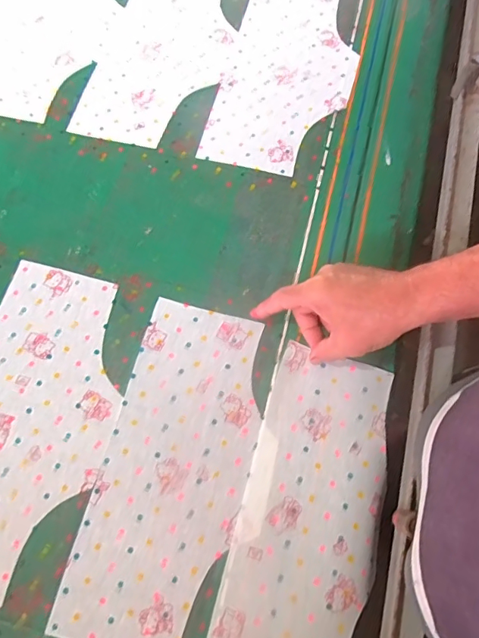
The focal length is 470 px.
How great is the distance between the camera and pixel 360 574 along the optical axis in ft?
1.466

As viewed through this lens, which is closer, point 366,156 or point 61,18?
point 366,156

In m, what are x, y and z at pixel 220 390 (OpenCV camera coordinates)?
(-0.018, 0.074, 0.500)

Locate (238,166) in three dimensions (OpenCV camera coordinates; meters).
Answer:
(0.000, -0.192, 0.575)

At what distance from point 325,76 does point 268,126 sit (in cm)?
11.1

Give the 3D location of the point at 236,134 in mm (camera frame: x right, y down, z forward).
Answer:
(-2, -238, 589)

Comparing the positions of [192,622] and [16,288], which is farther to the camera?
[16,288]

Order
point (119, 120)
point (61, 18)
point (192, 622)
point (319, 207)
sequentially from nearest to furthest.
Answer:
point (192, 622) → point (319, 207) → point (119, 120) → point (61, 18)

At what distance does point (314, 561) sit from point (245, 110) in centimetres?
53.0

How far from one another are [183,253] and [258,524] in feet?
0.991

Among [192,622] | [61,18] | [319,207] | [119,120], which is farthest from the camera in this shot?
[61,18]

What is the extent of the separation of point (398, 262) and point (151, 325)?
0.946 feet

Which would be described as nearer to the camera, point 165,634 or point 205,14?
point 165,634

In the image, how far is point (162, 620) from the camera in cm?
44.3

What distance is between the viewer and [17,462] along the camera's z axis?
497mm

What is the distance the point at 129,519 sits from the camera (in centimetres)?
47.0

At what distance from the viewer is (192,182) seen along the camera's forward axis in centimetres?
57.1

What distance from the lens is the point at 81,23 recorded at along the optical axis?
2.182 feet

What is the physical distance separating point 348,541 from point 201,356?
23.6 centimetres

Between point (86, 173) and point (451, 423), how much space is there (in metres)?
0.498

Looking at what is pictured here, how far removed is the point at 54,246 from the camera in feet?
1.842

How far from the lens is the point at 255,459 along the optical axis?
0.476 meters

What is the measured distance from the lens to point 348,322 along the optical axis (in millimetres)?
425
